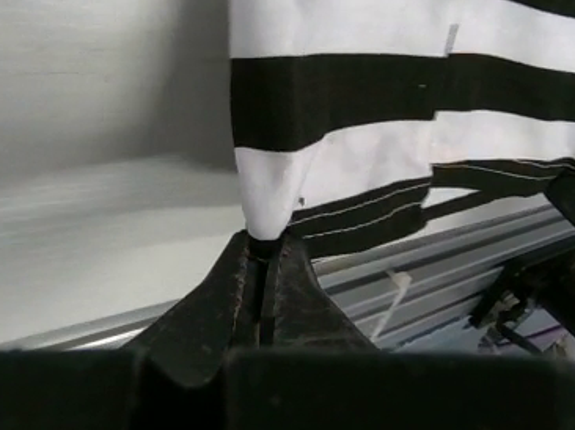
Q: The point at 494,140 and the point at 231,11: which is further from the camera?
A: The point at 494,140 is the more distant one.
Q: The point at 206,209 and the point at 247,286: which is further from the camera?
A: The point at 206,209 is the more distant one.
Q: The point at 407,311 and the point at 556,190: which is further from the camera?
A: The point at 407,311 is the more distant one.
Q: Give an estimate of the distance between the point at 247,286 and the point at 231,11.
A: It comes to 6.1 centimeters.
